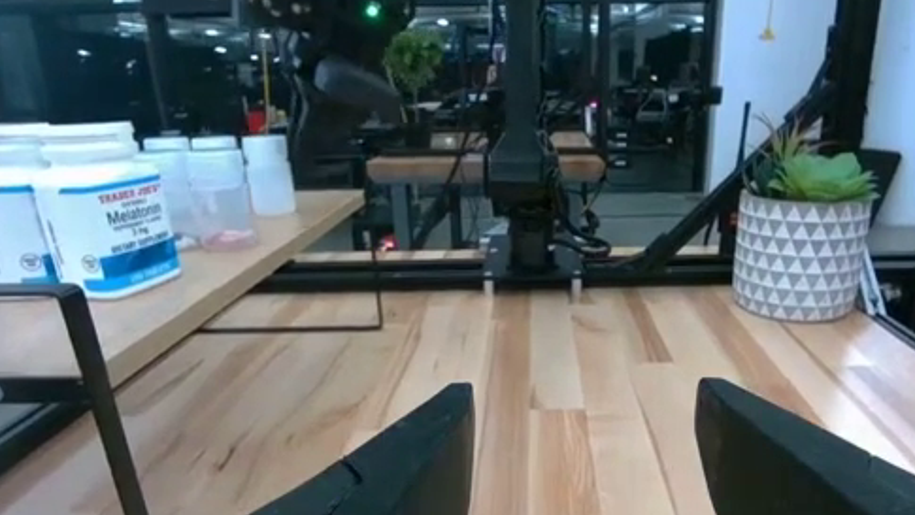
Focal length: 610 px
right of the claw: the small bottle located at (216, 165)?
No

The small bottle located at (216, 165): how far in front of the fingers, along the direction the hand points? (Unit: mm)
Roughly 286 millimeters

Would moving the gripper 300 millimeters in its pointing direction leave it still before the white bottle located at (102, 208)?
No

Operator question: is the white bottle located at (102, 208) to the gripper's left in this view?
Yes

